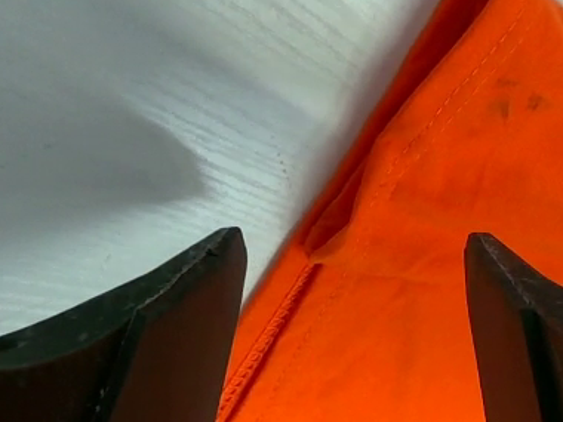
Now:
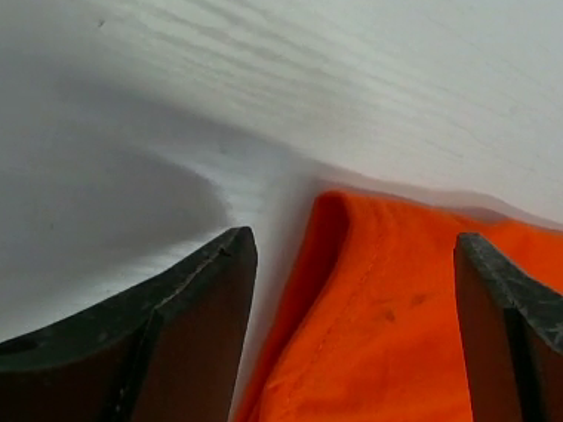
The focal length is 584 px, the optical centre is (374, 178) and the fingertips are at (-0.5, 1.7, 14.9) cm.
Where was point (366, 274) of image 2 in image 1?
[497, 45]
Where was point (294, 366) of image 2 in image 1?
[411, 123]
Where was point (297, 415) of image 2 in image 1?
[393, 192]
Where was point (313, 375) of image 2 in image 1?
[421, 147]
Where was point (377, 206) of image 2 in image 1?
out of view
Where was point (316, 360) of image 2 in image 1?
[430, 127]
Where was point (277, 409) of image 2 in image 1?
[381, 174]
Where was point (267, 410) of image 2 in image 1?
[373, 169]
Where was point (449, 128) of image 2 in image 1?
out of view
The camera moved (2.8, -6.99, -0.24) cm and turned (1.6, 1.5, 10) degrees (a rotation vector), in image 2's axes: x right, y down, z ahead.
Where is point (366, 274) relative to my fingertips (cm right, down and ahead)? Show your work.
Match in image 1: (497, 45)
Lens distortion: small
Without the rotation = (497, 45) rotated by (-1.6, -1.5, -10) degrees = (457, 45)
Disparity in y = 45 - 274 = -229 px
Pixels from centre = 45 - 178 = -133 px
Depth = (focal length * move down - pixels from centre * move ahead) / disparity = (584 * (-6.99) - (-133) * (-0.24)) / (-229) = (-4082.16 - 31.92) / (-229) = -4114.08 / (-229) = 18.0 cm
Right of the camera = (x - centre x) * depth / focal length = (366 - 374) * 18.0 / 584 = -0.2 cm
Down from the camera = (y - centre y) * depth / focal length = (274 - 178) * 18.0 / 584 = 3.0 cm
From the fingertips = (right, down, depth) - fingertips = (-0.2, 3.0, 18.0) - (-0.5, 1.7, 14.9) = (0.3, 1.3, 3.1) cm
Is that point where the fingertips would close? no
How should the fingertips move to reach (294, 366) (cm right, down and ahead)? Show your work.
Match in image 1: (411, 123)
Lens distortion: small
Without the rotation = (411, 123) rotated by (-1.6, -1.5, -10) degrees = (387, 135)
Disparity in y = 135 - 366 = -231 px
Pixels from centre = 135 - 178 = -43 px
Depth = (focal length * move down - pixels from centre * move ahead) / disparity = (584 * (-6.99) - (-43) * (-0.24)) / (-231) = (-4082.16 - 10.32) / (-231) = -4092.48 / (-231) = 17.7 cm
Right of the camera = (x - centre x) * depth / focal length = (294 - 374) * 17.7 / 584 = -2.4 cm
Down from the camera = (y - centre y) * depth / focal length = (366 - 178) * 17.7 / 584 = 5.7 cm
From the fingertips = (right, down, depth) - fingertips = (-2.4, 5.7, 17.7) - (-0.5, 1.7, 14.9) = (-1.9, 4.0, 2.8) cm
Is that point where the fingertips would close? no
